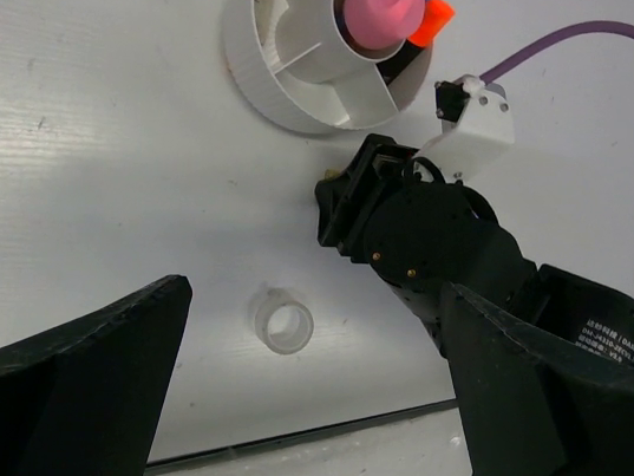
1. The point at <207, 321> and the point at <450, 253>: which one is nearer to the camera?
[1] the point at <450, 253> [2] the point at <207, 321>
1
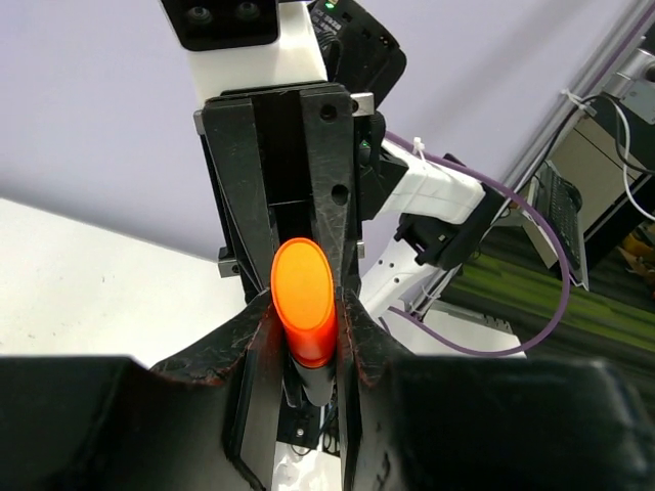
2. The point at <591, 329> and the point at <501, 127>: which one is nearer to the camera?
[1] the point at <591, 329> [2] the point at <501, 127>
2
